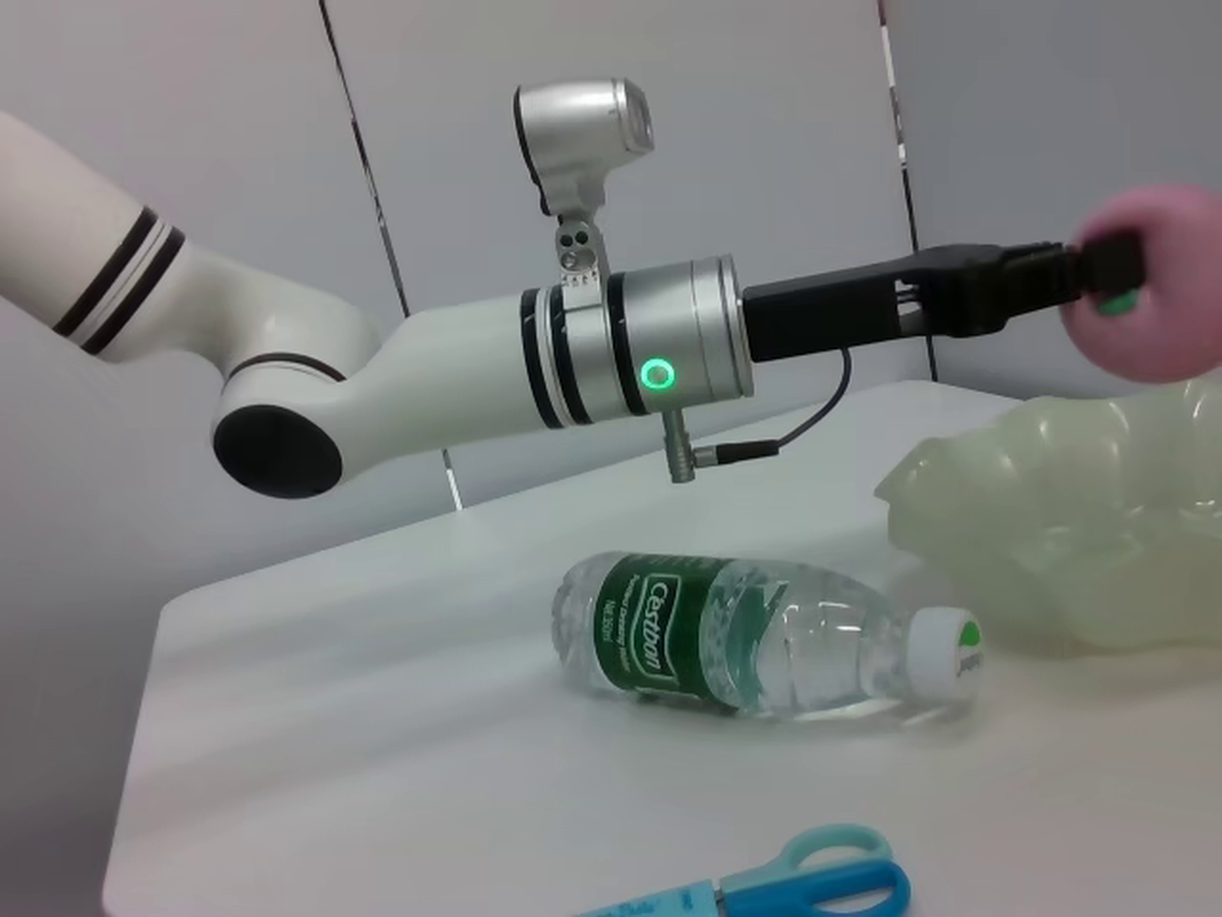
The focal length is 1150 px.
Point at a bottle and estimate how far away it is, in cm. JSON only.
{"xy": [778, 639], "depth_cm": 43.6}
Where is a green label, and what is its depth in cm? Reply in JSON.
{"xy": [652, 597], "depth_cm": 46.9}
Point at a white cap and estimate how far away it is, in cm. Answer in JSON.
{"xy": [944, 635], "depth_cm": 41.0}
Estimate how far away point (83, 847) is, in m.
0.853
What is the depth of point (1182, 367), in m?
0.404
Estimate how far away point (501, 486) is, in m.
0.886
